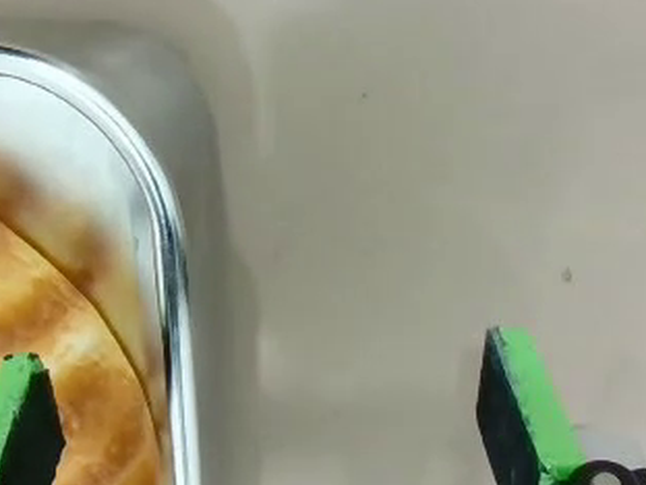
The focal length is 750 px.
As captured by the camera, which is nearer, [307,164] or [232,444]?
[307,164]

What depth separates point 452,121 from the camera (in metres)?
0.15

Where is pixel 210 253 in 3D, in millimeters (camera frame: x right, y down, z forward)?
(-26, 3, 174)

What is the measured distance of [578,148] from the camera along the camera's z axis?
154 mm

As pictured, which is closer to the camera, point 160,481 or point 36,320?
point 36,320

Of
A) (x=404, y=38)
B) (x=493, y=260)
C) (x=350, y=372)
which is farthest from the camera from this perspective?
(x=350, y=372)

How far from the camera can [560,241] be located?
0.542 ft

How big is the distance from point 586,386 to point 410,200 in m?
0.07

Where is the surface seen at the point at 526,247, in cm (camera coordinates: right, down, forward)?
(4.6, 0.2, 16.7)

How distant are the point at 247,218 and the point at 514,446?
0.08 meters

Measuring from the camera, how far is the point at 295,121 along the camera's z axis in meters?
0.16

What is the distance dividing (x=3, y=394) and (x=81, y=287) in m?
0.05

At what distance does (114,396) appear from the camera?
6.70 inches

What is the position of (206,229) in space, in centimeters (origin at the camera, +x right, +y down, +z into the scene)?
(-2.6, -0.3, 16.9)

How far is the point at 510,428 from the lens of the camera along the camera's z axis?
0.12 metres

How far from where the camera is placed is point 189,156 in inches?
6.03

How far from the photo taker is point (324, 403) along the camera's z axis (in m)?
0.20

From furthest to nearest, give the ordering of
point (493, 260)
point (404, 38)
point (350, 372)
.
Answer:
point (350, 372) > point (493, 260) > point (404, 38)

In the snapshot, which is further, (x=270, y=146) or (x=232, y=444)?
(x=232, y=444)

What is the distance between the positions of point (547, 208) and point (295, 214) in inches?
2.21

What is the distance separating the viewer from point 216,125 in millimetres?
159

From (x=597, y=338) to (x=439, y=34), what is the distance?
3.35 inches

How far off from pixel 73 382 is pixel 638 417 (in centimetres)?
14.5
